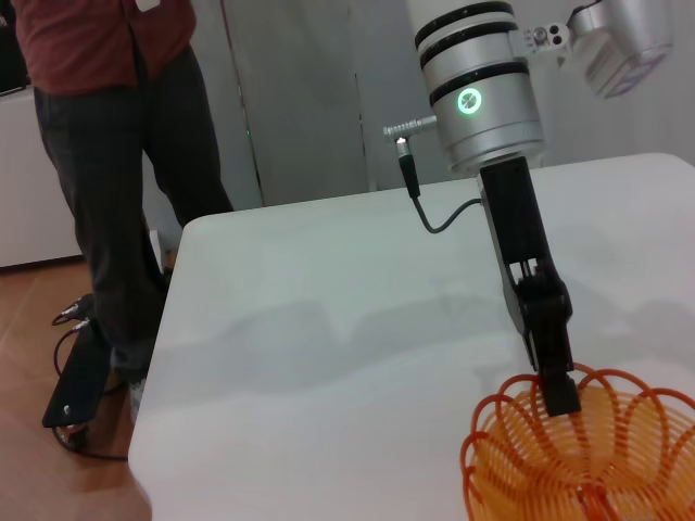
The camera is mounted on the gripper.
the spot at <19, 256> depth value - 7 ft
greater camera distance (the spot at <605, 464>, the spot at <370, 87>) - the spot at <370, 87>
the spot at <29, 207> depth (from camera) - 7 ft
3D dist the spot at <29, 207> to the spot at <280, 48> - 3 ft
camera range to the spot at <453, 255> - 2 ft
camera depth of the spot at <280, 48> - 6 ft
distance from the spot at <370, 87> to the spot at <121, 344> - 3 ft
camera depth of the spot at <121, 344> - 5 ft
